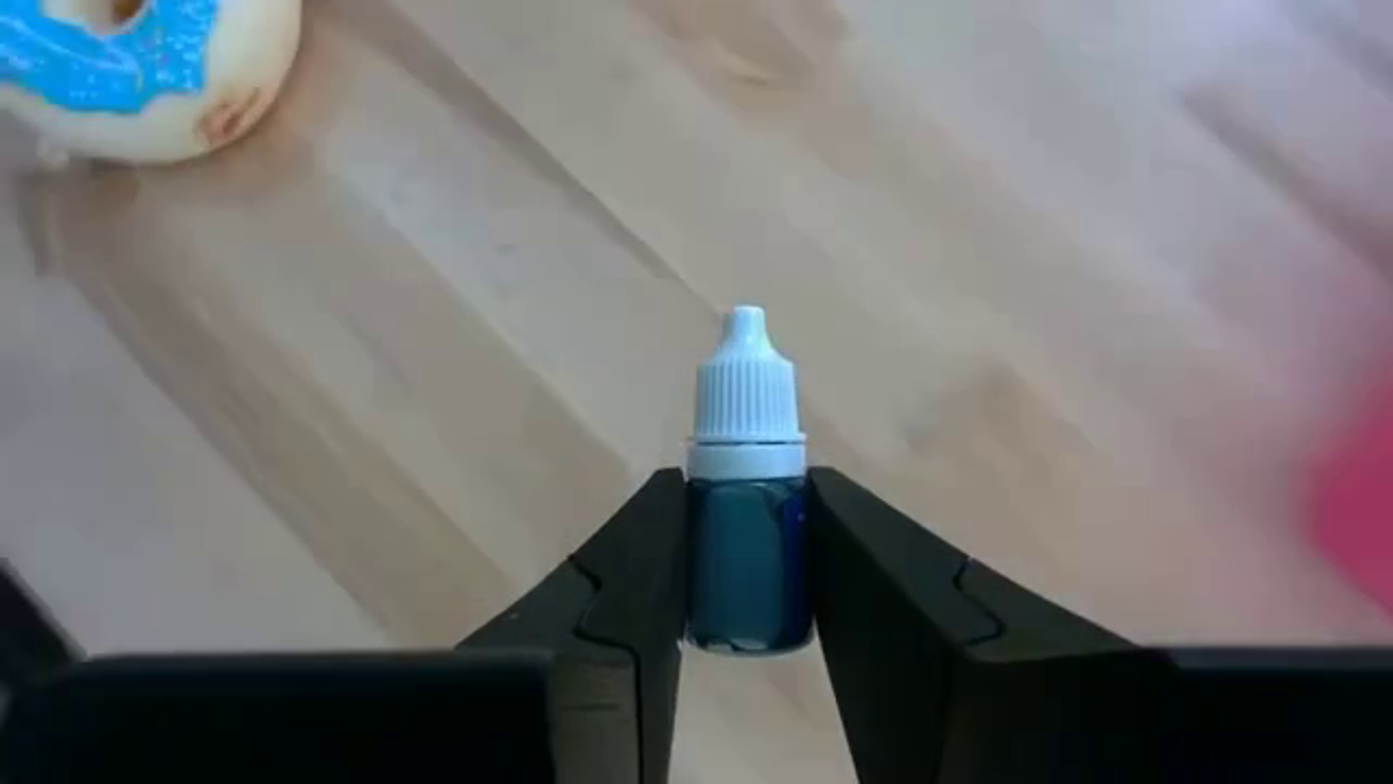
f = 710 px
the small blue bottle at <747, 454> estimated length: 2 inches
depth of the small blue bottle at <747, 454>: 4 inches
